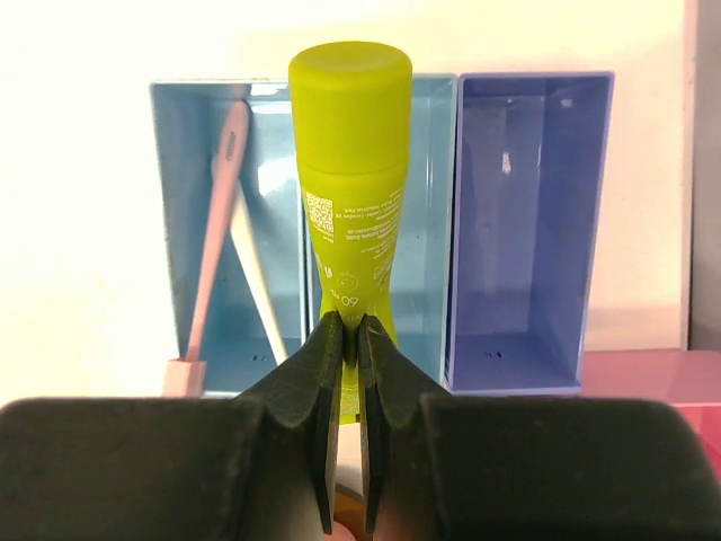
farther from camera (the tube @ (x=352, y=169) vs the bin @ (x=530, y=225)) ... The bin.
the brush @ (x=214, y=248) distance from viewpoint ... 25 cm.
the point at (x=532, y=214) observed depth ... 30 cm.
depth to the point at (x=714, y=169) ... 29 cm.
